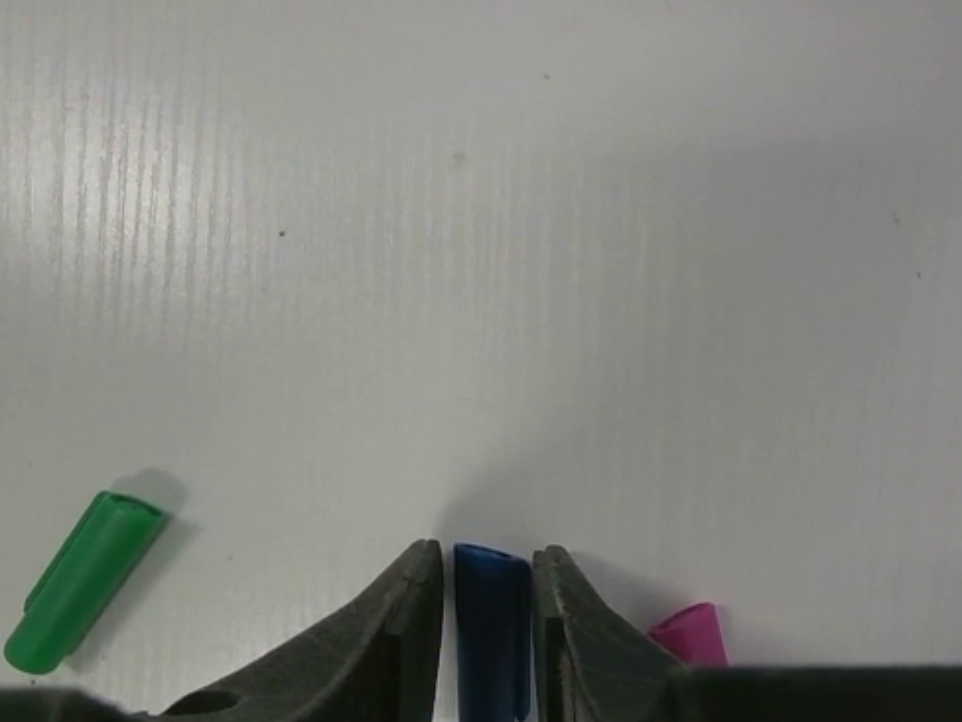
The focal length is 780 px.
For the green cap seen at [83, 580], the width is 1.4 cm.
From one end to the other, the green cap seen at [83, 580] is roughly 4.3 cm.
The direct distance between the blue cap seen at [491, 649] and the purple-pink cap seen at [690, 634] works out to 3.7 cm.
